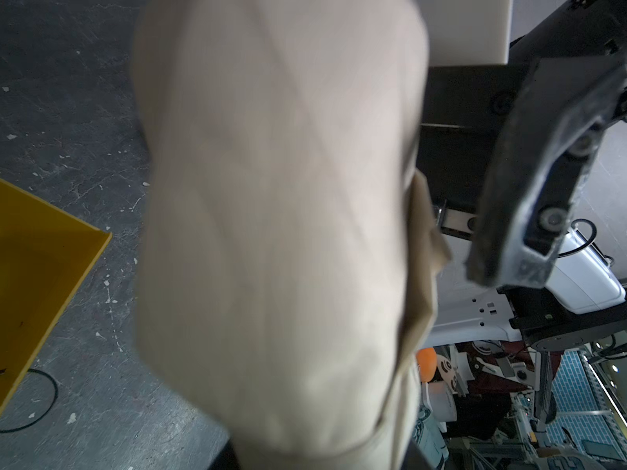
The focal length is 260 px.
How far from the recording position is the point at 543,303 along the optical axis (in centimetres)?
32.0

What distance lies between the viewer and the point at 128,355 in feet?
0.948

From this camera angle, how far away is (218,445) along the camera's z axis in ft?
1.092

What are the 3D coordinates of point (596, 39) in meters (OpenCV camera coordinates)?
(0.136, -0.088, 0.119)

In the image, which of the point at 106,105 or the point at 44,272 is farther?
the point at 106,105

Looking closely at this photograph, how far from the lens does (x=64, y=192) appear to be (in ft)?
0.944

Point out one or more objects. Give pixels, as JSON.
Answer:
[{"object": "umbrella", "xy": [270, 223]}, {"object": "drawer", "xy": [6, 264]}]

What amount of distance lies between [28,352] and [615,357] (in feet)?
1.882

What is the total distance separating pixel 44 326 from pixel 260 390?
0.178 meters

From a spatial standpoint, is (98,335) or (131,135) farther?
(131,135)

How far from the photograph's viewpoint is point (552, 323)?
1.037ft

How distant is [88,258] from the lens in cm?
18.3

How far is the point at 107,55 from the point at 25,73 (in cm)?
11.5

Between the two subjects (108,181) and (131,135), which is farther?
(131,135)

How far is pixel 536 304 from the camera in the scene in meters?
0.328

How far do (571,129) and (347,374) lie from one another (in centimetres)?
7.4

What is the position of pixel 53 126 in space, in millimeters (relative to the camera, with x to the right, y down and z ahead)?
(-290, -114, 298)

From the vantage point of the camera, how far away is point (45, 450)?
22.6 centimetres
